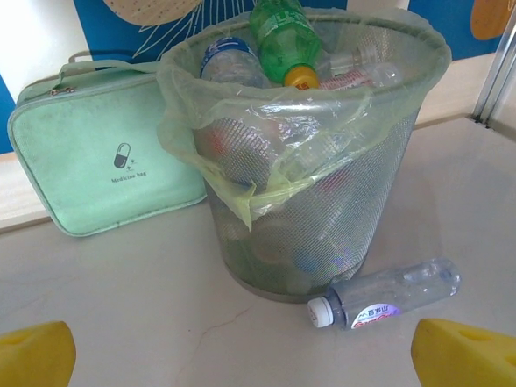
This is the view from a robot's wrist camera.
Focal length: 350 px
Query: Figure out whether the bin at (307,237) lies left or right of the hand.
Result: Right
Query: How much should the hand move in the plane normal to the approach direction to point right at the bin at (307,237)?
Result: Right 7.1 cm, then down 11.1 cm
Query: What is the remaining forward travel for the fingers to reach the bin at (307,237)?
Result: 24.6 cm
